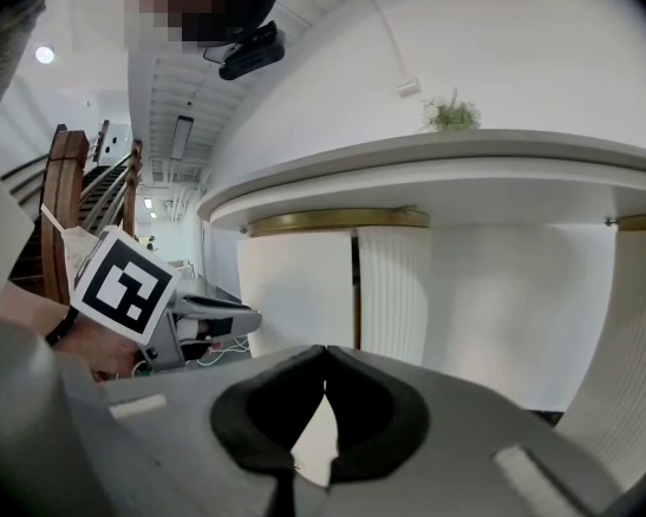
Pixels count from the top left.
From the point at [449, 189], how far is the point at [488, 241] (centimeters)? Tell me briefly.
50.0 centimeters
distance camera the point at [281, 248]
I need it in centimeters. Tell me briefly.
Depth: 21.1 centimeters.
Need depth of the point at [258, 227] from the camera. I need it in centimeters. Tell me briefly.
25.0 centimeters, roughly.
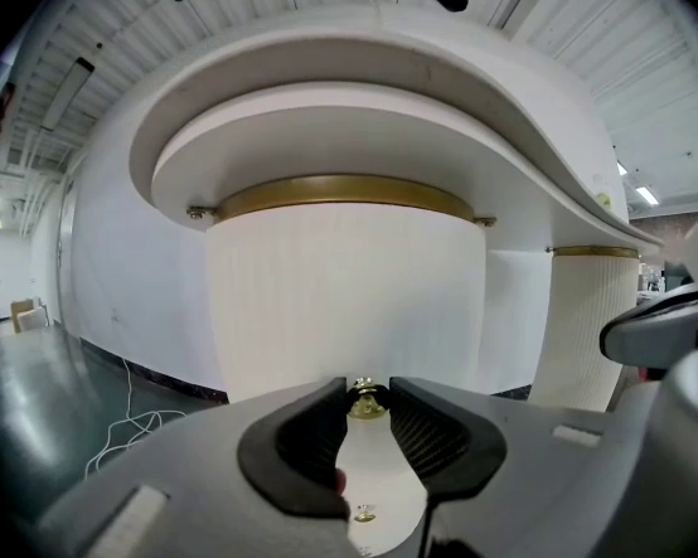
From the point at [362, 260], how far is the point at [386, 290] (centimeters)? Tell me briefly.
2.2 centimeters
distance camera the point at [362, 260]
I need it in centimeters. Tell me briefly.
Depth: 10.8 centimeters.
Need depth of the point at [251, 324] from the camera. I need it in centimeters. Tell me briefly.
11.9 centimeters, roughly.
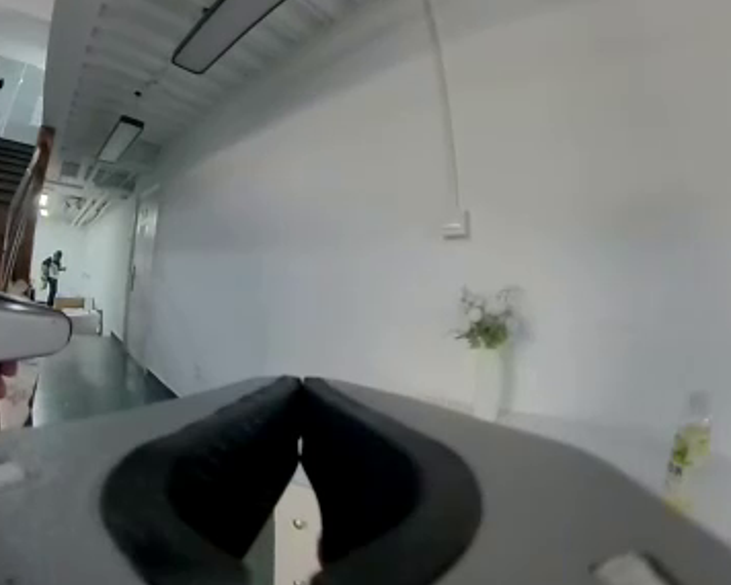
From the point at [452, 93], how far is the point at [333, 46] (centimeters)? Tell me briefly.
80.5 centimeters
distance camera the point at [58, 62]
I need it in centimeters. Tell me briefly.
Depth: 101.5 centimeters.
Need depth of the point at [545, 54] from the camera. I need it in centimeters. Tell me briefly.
78.8 centimeters, roughly.
